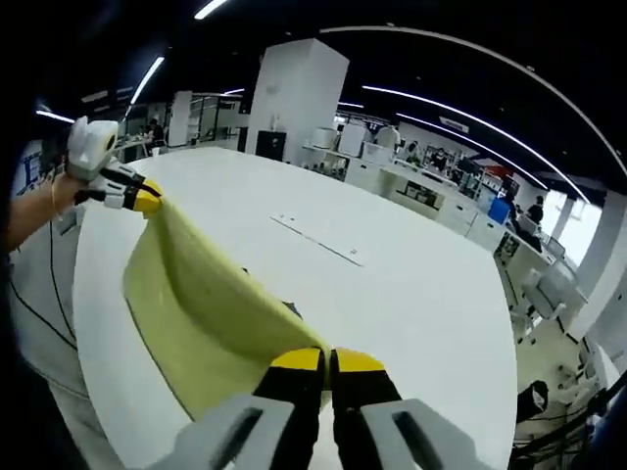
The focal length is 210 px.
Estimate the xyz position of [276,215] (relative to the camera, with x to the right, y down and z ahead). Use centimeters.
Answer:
(-13.5, -10.4, 57.6)

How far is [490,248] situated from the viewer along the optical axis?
172.0 centimetres

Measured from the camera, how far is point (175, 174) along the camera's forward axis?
771mm

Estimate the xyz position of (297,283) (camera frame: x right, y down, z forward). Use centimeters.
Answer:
(-4.8, 5.7, 36.9)

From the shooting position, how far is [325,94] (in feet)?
8.66

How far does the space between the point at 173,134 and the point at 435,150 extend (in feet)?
25.84

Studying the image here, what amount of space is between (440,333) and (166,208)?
493 mm

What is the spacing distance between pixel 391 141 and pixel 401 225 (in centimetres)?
409.8

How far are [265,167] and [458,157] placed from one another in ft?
20.78

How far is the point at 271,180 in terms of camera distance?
0.85 m

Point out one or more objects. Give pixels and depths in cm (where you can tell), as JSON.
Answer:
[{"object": "yellow garment", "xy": [211, 313]}, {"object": "large white table", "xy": [392, 294], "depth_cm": 39.4}]

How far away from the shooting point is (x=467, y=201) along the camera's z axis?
7.037 feet

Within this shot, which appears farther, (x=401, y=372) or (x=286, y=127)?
(x=286, y=127)

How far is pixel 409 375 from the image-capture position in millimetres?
245

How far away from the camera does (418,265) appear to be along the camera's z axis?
506mm

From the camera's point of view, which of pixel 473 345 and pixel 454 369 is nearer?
pixel 454 369

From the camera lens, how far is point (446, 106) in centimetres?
321.4

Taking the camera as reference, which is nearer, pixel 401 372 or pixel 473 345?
pixel 401 372
